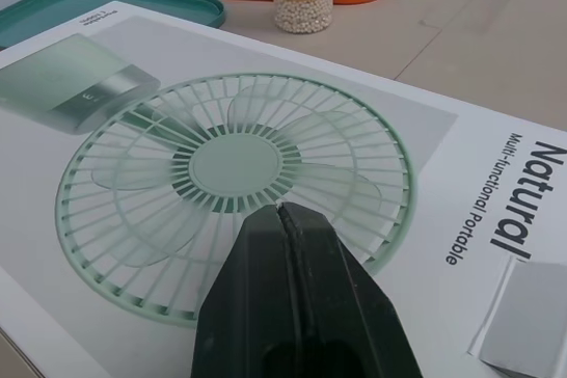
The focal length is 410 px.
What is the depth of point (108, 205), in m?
0.12
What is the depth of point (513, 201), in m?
0.12
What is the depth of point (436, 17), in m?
0.40
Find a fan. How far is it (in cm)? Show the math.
Pixel: (159, 188)
Endpoints: (60, 242), (400, 141)
Span in the image = √((400 - 60)² + (242 - 141)²) = 355 px
Physical span ≈ 10.9 cm
Distance from the camera = focal length × physical span / span in the image = 410 × 10.9 / 355 = 12.6 cm
